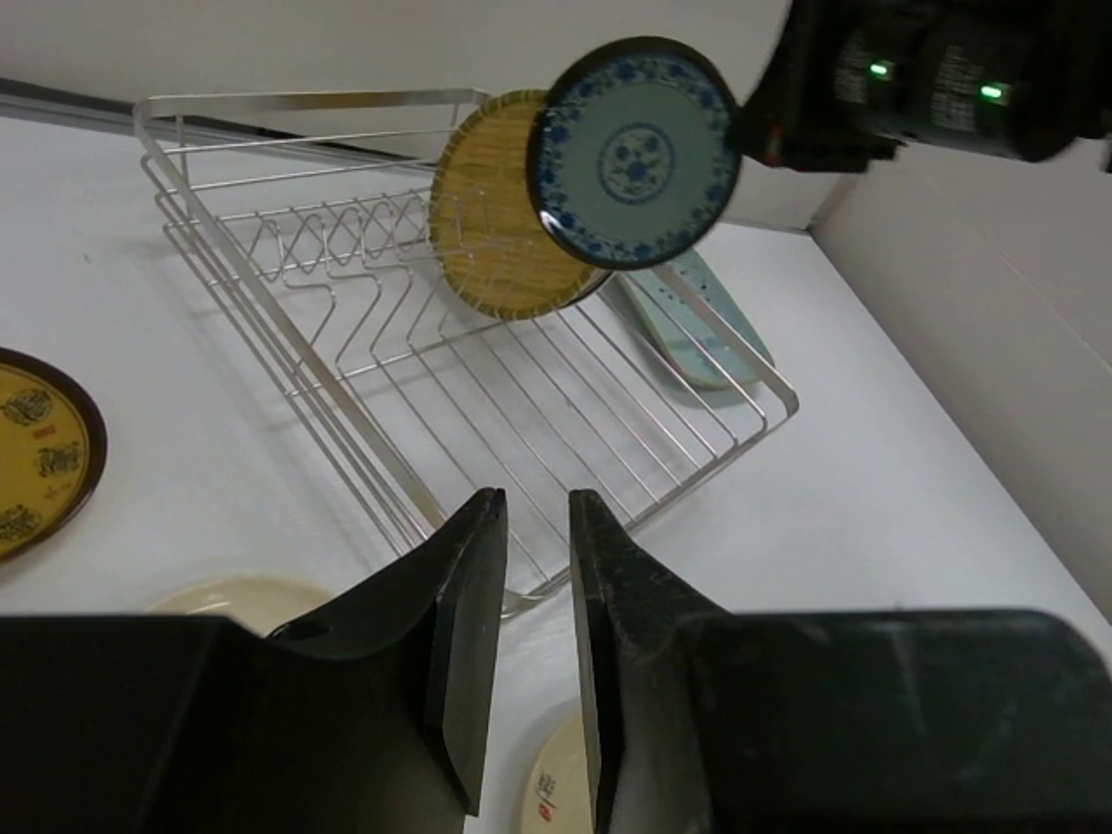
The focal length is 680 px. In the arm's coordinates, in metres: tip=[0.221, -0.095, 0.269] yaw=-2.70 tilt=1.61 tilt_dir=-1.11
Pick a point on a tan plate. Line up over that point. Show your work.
Tan plate: at (496, 209)
Spot straight below the gripper: (344, 790)
Offset right in the image ≈ 0.022 m
Offset up in the image ≈ 0.403 m
Image right, in the arm's axes = (cos(yaw), sin(yaw)) = (cos(-2.70), sin(-2.70)) = (-0.904, -0.427)
Image up, in the arm's axes = (-sin(yaw), cos(yaw)) = (0.427, -0.904)
Move = offset right × image right + offset up × image up = 0.022 × (-0.904, -0.427) + 0.403 × (0.427, -0.904) = (0.152, -0.374) m
Goal = tip + move = (0.221, -0.095) + (0.152, -0.374) = (0.373, -0.469) m
Distance to move = √(0.152² + (-0.374)²) = 0.404 m
Lined up before the move (within 0.02 m)? 0.404 ≥ 0.02, so no
